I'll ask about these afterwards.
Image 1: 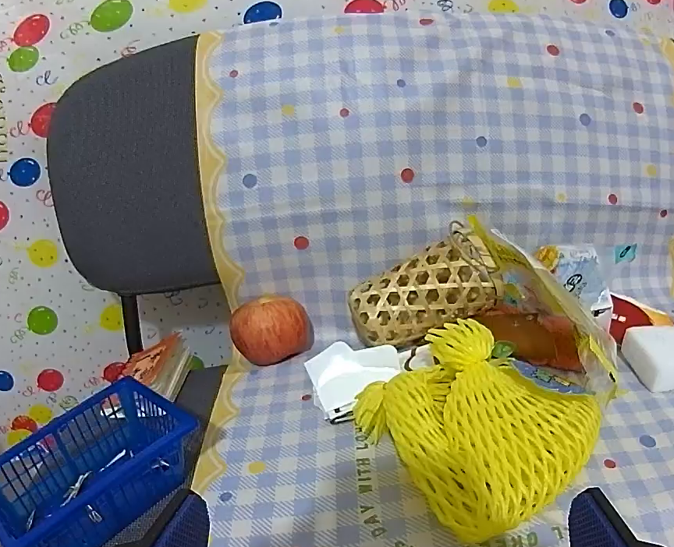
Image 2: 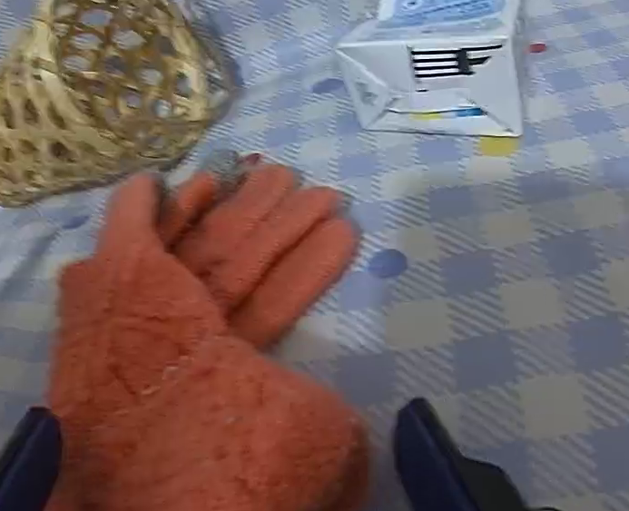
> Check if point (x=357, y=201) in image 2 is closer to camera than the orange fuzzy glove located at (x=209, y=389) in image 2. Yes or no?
no
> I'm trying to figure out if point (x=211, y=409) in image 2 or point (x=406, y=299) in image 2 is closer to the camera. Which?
point (x=211, y=409) in image 2
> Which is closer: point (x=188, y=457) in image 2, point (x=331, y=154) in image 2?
point (x=188, y=457) in image 2
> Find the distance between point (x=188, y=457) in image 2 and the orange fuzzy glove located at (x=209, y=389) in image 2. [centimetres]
roughly 1.6 cm
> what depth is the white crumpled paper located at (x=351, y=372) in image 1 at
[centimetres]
roughly 38.5 cm
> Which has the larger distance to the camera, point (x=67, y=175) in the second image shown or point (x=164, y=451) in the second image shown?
point (x=67, y=175) in the second image shown
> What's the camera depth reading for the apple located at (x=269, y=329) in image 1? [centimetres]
roughly 47.1 cm
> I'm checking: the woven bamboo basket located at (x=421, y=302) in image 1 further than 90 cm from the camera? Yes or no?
no
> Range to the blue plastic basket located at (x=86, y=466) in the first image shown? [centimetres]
roughly 34.6 cm
